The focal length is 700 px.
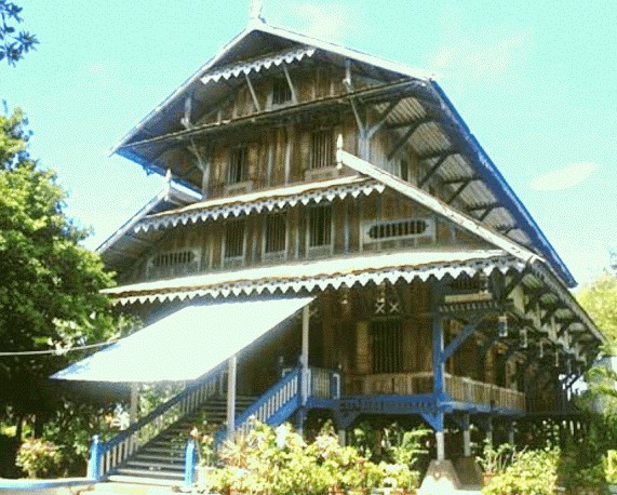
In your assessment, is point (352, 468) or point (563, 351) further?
point (563, 351)

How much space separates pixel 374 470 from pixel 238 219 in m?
10.1

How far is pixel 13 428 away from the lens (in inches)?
1121

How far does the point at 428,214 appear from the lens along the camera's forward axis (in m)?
18.1

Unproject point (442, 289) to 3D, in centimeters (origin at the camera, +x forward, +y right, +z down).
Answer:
(1774, 343, 106)

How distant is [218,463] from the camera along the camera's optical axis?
14528mm

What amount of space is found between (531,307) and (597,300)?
1361 inches

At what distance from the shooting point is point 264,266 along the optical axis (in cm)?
2075

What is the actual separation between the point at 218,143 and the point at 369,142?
5.72m

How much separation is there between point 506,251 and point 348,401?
6.00 meters

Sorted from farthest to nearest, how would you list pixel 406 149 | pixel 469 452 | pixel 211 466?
pixel 406 149 → pixel 469 452 → pixel 211 466

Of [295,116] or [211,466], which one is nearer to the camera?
[211,466]

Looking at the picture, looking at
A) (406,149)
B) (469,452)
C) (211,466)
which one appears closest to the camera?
(211,466)

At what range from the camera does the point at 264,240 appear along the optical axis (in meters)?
21.5

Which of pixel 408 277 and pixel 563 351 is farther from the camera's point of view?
pixel 563 351

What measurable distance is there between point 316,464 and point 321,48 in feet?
40.5

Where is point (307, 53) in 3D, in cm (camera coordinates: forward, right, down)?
(2129, -3, -590)

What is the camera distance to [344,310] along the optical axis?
1961cm

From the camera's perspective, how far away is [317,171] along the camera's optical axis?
2140 cm

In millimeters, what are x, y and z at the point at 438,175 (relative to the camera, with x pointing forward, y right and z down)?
(25147, 4685, -2596)

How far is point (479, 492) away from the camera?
17.2 meters

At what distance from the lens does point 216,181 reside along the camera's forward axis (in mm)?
23595

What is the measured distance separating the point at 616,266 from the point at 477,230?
47649 mm
